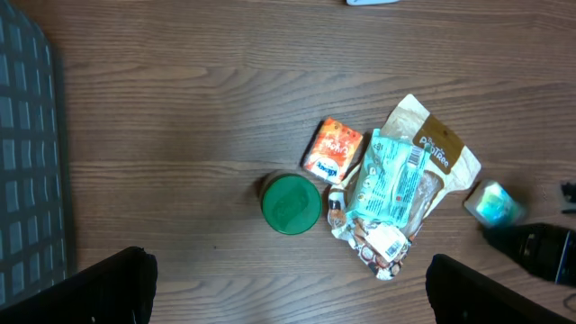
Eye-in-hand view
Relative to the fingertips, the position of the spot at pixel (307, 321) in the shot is lower.
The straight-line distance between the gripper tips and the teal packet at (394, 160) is 311 mm.
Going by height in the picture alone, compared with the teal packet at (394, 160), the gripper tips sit lower.
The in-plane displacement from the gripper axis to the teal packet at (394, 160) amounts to 135 mm to the right and 89 mm down.
